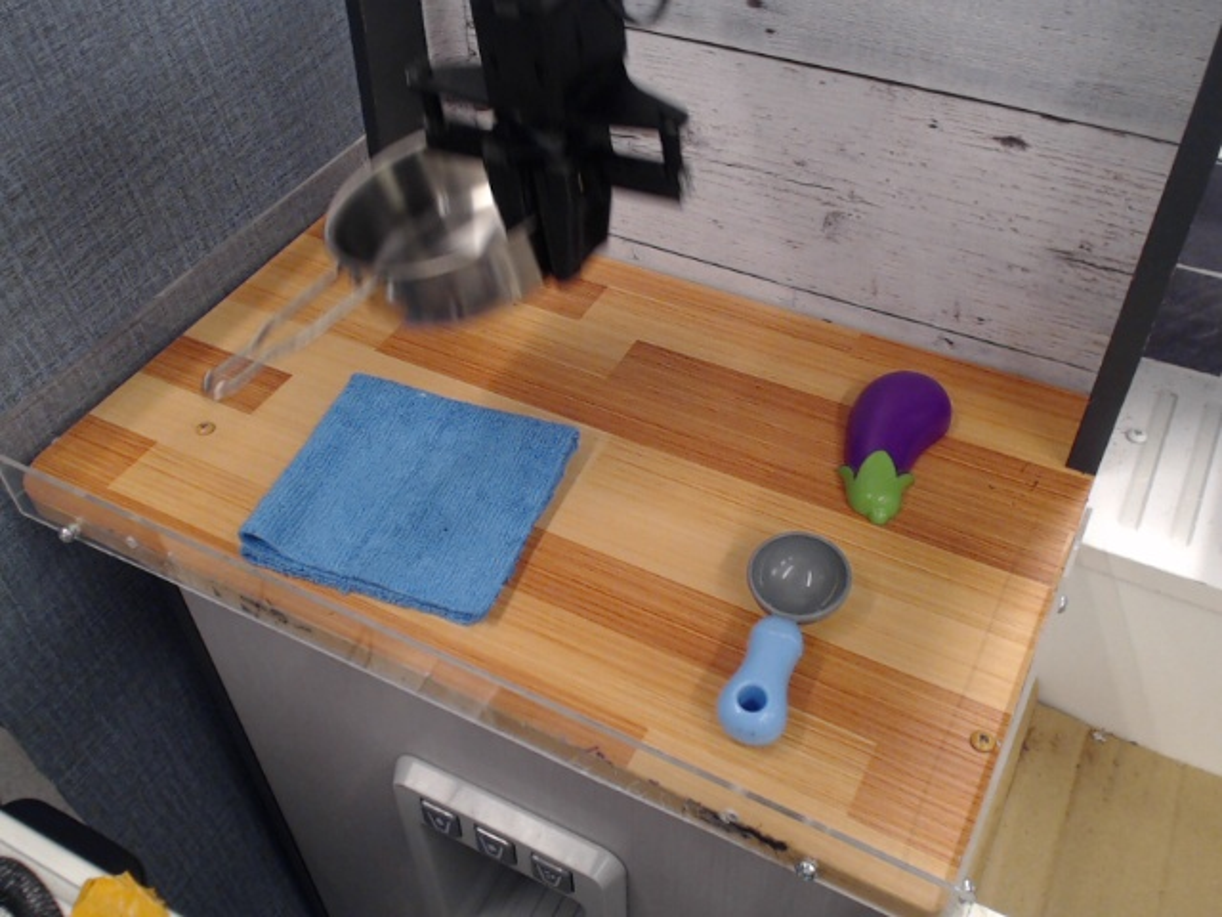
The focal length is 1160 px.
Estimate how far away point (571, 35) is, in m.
0.359
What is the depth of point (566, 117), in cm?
36.9
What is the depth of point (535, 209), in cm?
41.2
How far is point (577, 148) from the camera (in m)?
0.381
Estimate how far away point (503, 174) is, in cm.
39.3
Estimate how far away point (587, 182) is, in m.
0.384
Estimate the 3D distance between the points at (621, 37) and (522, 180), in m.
0.058
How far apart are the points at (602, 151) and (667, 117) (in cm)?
3.1
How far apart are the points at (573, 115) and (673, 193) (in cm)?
4.0
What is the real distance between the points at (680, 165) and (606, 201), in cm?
4.3
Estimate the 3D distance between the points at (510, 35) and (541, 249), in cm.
8.8
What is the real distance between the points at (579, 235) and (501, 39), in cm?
7.0
